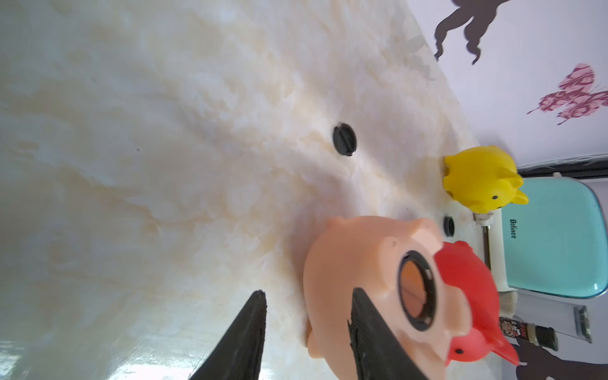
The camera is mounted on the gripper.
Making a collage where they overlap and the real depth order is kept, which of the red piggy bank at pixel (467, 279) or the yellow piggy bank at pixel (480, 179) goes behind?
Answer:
the yellow piggy bank
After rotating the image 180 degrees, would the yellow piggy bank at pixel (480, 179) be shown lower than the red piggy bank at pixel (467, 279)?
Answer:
yes
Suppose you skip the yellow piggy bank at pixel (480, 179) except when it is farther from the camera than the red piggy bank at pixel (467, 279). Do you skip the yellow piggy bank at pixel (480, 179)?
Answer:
no
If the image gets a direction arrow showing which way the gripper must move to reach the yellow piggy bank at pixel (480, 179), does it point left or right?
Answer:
right
